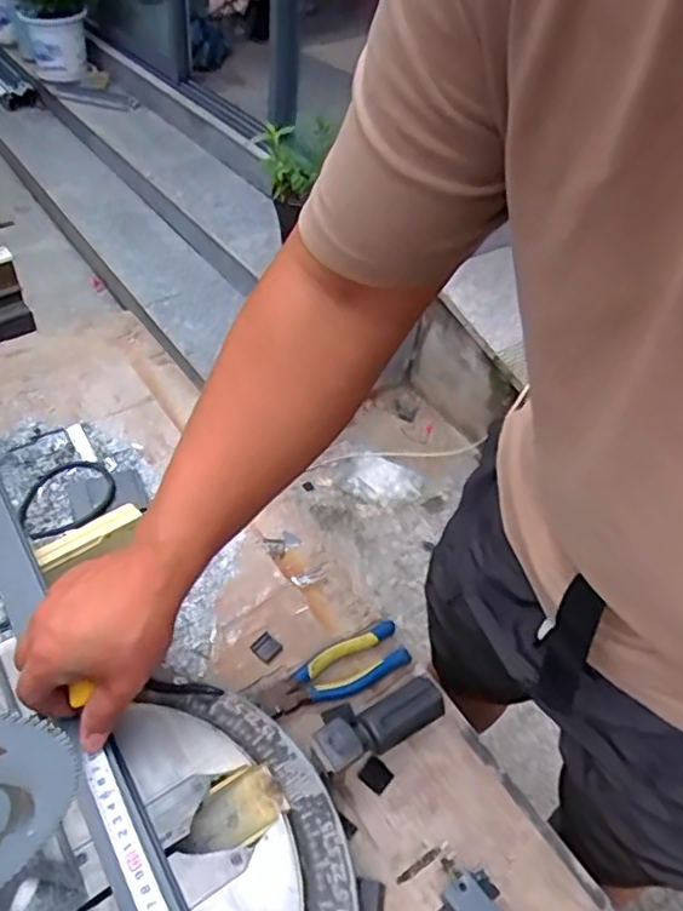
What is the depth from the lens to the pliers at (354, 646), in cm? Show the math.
Edges: (254, 701), (396, 631)
Physical size across the line of sight ~ 15.7 cm
Size in the image = sqrt((396 - 254)**2 + (701 - 631)**2) = 158 px
Focal length ~ 680 px
Depth = focal length * physical size / size in the image = 680 * 15.7 / 158 = 67.6 cm
